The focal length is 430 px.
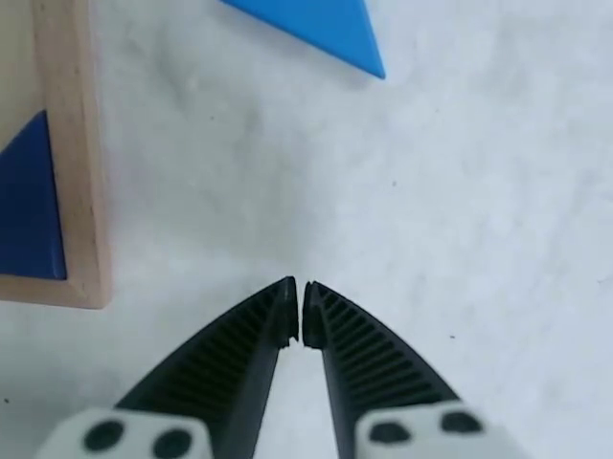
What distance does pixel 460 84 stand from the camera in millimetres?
115

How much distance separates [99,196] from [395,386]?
93 mm

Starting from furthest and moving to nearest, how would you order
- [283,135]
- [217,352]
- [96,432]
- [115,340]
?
[115,340], [283,135], [217,352], [96,432]

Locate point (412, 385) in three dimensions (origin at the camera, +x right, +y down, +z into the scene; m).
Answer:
(0.019, 0.031, 0.087)

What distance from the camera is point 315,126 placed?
11.9cm

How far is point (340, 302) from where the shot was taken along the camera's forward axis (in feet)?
0.380

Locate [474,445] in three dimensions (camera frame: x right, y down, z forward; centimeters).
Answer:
(2.6, 3.5, 7.0)

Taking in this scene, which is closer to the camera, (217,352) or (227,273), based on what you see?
(217,352)

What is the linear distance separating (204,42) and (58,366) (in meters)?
0.119

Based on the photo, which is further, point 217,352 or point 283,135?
point 283,135

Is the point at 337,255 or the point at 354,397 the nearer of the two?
the point at 354,397

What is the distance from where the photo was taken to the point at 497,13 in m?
0.109

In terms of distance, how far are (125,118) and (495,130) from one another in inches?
4.00

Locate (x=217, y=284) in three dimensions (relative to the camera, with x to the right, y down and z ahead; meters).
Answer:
(-0.031, 0.017, 0.137)

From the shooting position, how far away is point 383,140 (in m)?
0.120

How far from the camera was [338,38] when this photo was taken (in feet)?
0.340

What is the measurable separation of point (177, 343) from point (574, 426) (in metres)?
0.144

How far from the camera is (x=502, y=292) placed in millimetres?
137

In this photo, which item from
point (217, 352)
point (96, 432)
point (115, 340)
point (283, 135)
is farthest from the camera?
point (115, 340)

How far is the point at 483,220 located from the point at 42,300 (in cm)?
13.4

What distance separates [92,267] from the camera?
12.6 cm

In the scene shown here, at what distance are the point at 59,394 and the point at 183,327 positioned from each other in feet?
0.180

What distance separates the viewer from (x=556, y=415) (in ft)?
0.505
